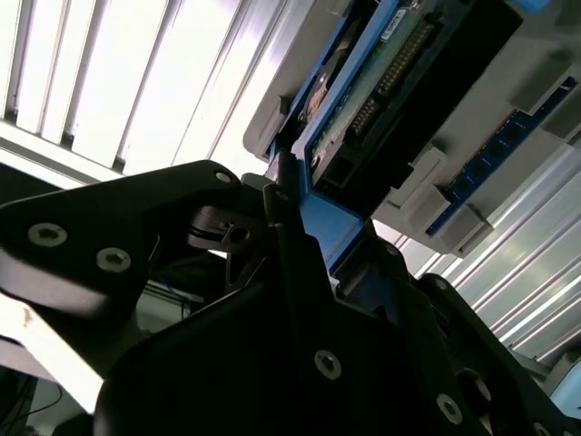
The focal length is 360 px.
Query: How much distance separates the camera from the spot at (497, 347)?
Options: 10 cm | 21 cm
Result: 10 cm
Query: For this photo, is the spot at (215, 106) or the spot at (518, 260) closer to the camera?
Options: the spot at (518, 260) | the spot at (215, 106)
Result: the spot at (215, 106)
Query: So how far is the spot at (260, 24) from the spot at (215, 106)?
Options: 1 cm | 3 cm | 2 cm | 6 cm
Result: 6 cm
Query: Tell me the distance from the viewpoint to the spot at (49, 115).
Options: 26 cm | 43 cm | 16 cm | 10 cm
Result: 26 cm
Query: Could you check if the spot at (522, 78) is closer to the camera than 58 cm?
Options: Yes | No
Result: Yes
